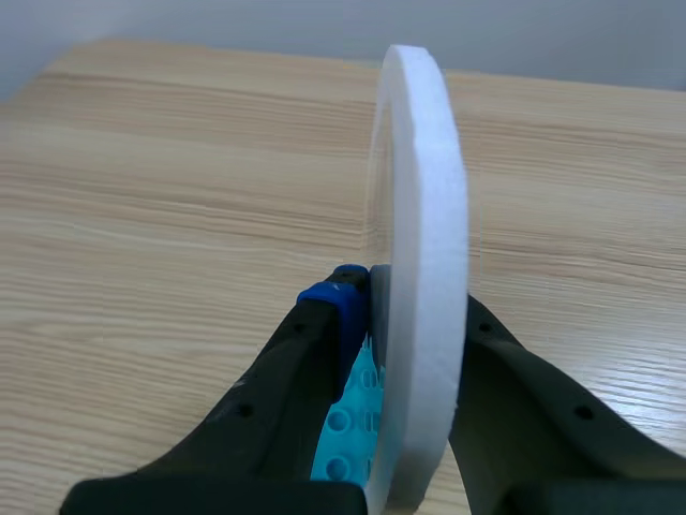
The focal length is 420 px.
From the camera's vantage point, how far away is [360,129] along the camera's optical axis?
0.318m

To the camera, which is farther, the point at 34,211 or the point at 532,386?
the point at 34,211

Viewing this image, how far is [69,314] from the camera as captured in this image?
8.57 inches

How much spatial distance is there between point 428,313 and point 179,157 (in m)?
0.279

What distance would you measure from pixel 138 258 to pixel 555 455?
23.5 cm

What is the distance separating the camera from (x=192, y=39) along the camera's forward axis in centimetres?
40.8

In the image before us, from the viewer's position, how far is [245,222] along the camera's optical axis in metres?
0.258

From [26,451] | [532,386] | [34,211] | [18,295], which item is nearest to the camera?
[532,386]

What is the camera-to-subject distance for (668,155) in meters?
0.310

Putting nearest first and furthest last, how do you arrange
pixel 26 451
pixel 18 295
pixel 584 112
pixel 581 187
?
1. pixel 26 451
2. pixel 18 295
3. pixel 581 187
4. pixel 584 112

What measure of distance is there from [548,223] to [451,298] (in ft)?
0.756

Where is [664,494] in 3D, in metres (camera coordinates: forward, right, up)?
(0.048, 0.036, -0.026)

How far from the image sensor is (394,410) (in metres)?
0.073

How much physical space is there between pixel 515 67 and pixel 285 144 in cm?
24.8

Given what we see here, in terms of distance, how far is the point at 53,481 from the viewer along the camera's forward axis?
0.560ft

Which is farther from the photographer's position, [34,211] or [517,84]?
[517,84]

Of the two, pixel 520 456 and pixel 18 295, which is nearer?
pixel 520 456

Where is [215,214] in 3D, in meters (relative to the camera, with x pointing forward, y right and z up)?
(0.262, -0.082, 0.032)

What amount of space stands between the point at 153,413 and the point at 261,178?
0.525 feet

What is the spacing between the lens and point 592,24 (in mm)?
369

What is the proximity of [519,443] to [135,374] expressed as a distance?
18.2 cm

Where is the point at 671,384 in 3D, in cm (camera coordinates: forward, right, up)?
(20.0, 15.6, -5.7)

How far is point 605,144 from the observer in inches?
12.43
